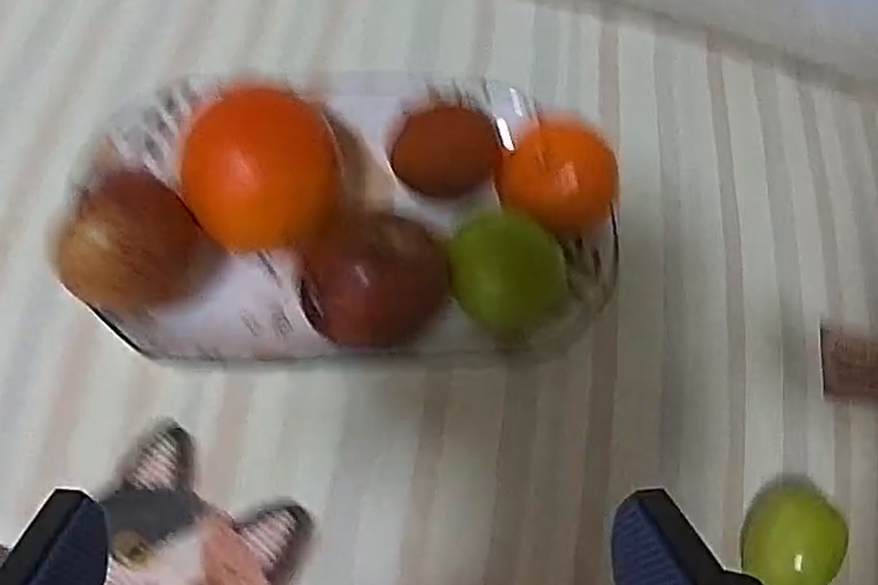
> From the camera's view, which side of the brown fruit at (374, 274) should you push, right or left, to slide it away from the green fruit at (511, 274)?
right
> A guess about which side of the brown fruit at (374, 274) the green fruit at (511, 274) is on turned out incorrect. Which side was guessed, left or right?
left
